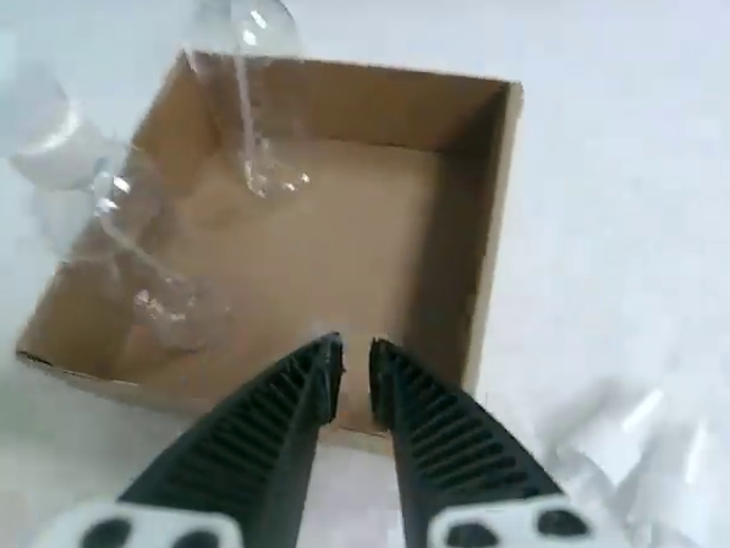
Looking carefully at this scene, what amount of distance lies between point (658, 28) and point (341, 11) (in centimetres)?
18.5

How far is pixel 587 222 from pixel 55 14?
342 millimetres

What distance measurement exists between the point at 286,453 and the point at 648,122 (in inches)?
10.55

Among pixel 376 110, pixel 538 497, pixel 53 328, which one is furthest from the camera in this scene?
pixel 376 110

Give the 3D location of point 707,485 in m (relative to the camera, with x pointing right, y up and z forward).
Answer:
(0.127, -0.078, 0.201)

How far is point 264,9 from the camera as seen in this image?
18.8 centimetres

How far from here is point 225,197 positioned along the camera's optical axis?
10.78 inches

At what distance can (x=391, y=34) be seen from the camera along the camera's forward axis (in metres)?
0.32

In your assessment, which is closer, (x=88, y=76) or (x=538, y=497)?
(x=538, y=497)

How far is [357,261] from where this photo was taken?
253mm

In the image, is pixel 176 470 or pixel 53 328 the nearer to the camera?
pixel 176 470

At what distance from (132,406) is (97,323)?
37mm

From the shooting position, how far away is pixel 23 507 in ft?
0.71

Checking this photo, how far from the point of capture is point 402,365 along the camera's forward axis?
12.4 centimetres

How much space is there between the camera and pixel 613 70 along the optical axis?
0.30m

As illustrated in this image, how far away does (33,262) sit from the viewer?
26.6 cm

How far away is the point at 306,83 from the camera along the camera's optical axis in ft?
0.81

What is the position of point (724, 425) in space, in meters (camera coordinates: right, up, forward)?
(0.139, -0.058, 0.210)

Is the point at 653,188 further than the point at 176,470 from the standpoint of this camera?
Yes

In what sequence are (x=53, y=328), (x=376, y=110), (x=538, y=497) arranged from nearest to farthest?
(x=538, y=497) → (x=53, y=328) → (x=376, y=110)

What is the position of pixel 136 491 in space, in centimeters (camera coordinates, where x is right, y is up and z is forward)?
(-3.4, -3.2, 8.3)

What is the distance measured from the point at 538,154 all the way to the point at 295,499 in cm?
22.4

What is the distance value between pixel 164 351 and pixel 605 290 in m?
0.19
